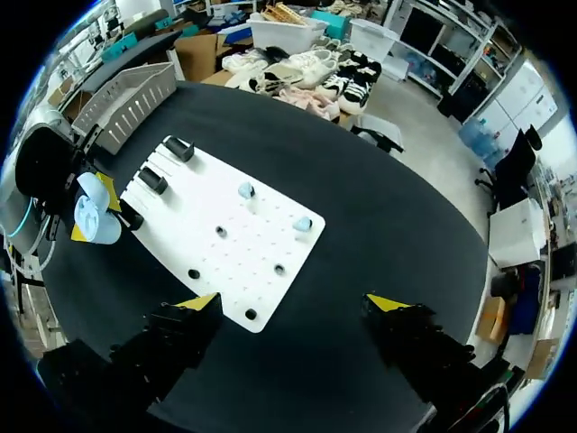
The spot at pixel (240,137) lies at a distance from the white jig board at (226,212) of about 128 millimeters.
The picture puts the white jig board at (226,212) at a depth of 223 millimeters.
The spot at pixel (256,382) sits 177 millimeters from the camera.
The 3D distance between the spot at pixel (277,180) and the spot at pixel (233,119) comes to 149 millimeters.
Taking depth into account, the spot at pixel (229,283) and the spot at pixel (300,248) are 92 millimeters apart.
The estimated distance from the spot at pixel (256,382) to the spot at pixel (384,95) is 2350 millimeters.
